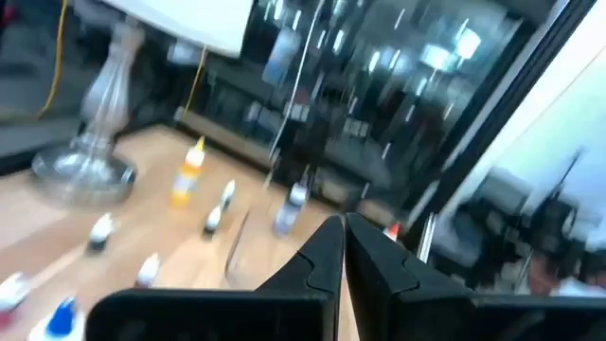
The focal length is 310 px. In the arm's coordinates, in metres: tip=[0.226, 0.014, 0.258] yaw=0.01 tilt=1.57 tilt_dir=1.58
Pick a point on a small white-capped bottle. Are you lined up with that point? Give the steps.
Small white-capped bottle: pixel (101, 230)
Going straight down, the gripper lands: below the image
Offset right in the image ≈ -0.172 m
Offset up in the image ≈ 0.243 m
Image right, in the arm's axes = (cos(yaw), sin(yaw)) = (cos(0.01), sin(0.01)) = (1.000, 0.010)
Image up, in the arm's axes = (-sin(yaw), cos(yaw)) = (-0.010, 1.000)
Move = offset right × image right + offset up × image up = -0.172 × (1.000, 0.010) + 0.243 × (-0.010, 1.000) = (-0.174, 0.241) m
New position = tip + move = (0.226, 0.014) + (-0.174, 0.241) = (0.052, 0.255) m
Length of the move = √((-0.174)² + 0.241²) = 0.297 m
Lined up (within 0.02 m)? 0.297 ≥ 0.02, so no
